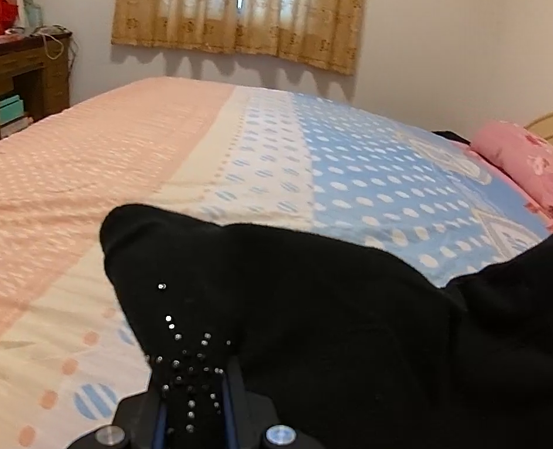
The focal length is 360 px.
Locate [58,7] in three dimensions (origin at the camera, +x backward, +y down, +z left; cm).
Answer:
(-184.4, -160.3, 136.7)

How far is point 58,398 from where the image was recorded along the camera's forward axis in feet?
0.602

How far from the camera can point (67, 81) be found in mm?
2043

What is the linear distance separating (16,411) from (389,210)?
0.572 meters

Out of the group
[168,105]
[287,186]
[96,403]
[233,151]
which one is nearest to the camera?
[96,403]

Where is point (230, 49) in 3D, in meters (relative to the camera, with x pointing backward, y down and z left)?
(-2.036, -1.090, 0.226)

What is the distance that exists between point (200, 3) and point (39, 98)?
1165mm

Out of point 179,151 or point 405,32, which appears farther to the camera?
point 405,32

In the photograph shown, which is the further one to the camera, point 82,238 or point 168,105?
point 168,105

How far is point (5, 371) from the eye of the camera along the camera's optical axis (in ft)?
0.594

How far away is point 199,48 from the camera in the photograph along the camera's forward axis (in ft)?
6.643

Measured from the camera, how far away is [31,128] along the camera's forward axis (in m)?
0.628

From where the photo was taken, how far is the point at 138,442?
65 millimetres

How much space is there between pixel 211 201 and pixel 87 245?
183 millimetres

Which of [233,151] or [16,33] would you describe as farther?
[16,33]

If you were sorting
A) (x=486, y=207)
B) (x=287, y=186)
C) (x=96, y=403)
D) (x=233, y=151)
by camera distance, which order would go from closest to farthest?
(x=96, y=403) < (x=287, y=186) < (x=233, y=151) < (x=486, y=207)

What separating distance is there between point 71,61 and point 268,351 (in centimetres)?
264.7

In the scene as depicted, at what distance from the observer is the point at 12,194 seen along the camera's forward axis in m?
0.373

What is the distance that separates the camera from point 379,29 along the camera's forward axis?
1989mm

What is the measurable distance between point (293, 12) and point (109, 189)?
6.457 feet

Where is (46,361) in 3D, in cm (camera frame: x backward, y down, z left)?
(-20.4, 9.6, 16.2)

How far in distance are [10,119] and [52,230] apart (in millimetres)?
1858

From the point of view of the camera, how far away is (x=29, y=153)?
1.650 feet
